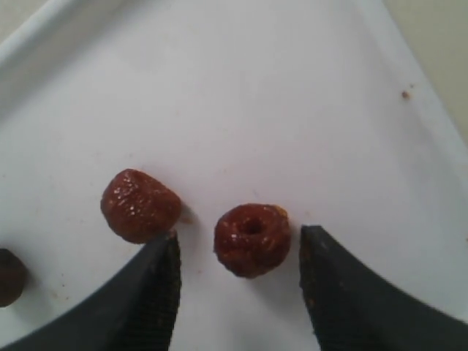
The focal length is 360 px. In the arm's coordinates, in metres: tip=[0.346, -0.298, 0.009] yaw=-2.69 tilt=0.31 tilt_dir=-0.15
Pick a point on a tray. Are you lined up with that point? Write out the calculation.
Tray: at (270, 102)
Going straight down, the gripper lands at: (238, 253)
Gap right in the image ≈ 0.007 m
Gap up in the image ≈ 0.050 m
Image right, in the arm's axes = (cos(yaw), sin(yaw)) = (cos(-2.69), sin(-2.69)) = (-0.900, -0.436)
Image up, in the arm's axes = (-sin(yaw), cos(yaw)) = (0.436, -0.900)
Move = gap right * image right + gap up * image up = 0.007 * (-0.900, -0.436) + 0.050 * (0.436, -0.900) = (0.015, -0.048) m
Target = tip + move = (0.346, -0.298) + (0.015, -0.048) = (0.361, -0.346) m
Length of the move = sqrt(0.015^2 + (-0.048)^2) = 0.050 m
Lined up (within 0.02 m)? 0.050 >= 0.02, so no
